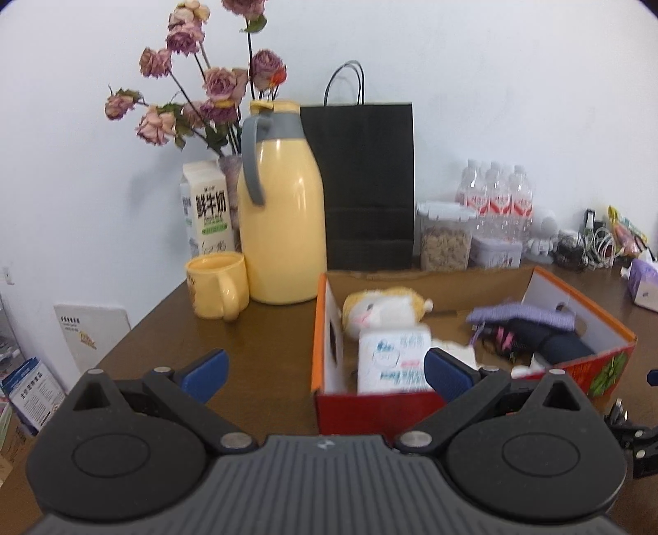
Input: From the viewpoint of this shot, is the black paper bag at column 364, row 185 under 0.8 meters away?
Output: Yes
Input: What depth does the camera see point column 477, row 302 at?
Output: 41.1 centimeters
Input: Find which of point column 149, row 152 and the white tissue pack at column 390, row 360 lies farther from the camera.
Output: Point column 149, row 152
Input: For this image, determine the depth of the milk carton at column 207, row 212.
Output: 51.5 centimeters
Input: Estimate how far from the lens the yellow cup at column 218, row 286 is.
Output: 39.8 centimeters
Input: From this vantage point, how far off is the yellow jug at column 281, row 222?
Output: 43.4 centimeters
